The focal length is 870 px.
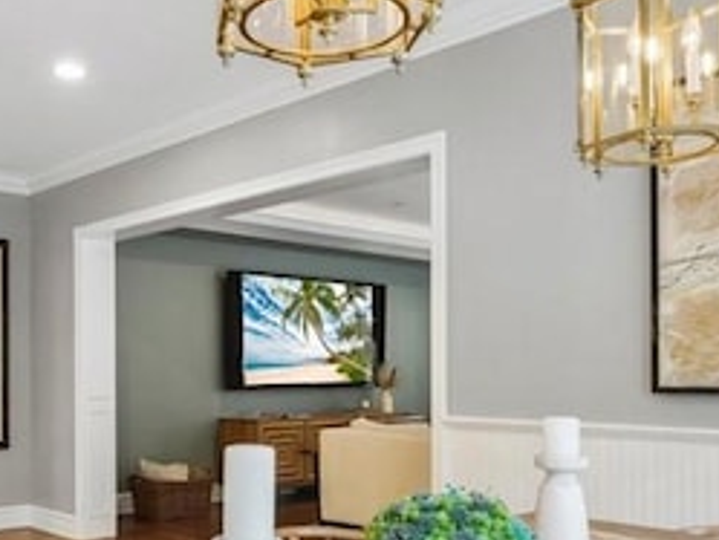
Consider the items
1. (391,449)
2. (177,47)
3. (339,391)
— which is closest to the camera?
(177,47)

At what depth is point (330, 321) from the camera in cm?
899

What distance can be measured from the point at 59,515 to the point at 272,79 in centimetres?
344

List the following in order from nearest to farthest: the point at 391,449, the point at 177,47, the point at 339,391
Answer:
the point at 177,47
the point at 391,449
the point at 339,391

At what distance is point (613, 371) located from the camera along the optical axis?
3.22 metres

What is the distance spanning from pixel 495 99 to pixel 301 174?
3.70ft

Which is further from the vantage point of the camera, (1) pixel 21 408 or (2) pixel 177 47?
(1) pixel 21 408

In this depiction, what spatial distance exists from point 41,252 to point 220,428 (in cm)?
241

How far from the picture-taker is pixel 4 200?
6217mm

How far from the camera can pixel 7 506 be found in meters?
5.98

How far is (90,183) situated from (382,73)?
2.58 m

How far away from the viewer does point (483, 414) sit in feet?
11.6

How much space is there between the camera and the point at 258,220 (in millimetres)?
7368

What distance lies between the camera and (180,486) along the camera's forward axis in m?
6.70

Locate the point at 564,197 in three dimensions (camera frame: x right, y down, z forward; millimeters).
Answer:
(737, -249, 3388)

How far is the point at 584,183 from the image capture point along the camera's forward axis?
3344mm

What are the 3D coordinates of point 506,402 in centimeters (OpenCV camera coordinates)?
(56, 53, 348)

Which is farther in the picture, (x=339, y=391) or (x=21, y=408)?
(x=339, y=391)

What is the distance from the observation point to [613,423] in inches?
126

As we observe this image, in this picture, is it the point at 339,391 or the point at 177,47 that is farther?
the point at 339,391

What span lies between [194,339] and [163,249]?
87 cm

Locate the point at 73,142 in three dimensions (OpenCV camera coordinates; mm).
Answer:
(-1811, -787, 5415)

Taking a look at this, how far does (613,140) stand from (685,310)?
1.26 metres
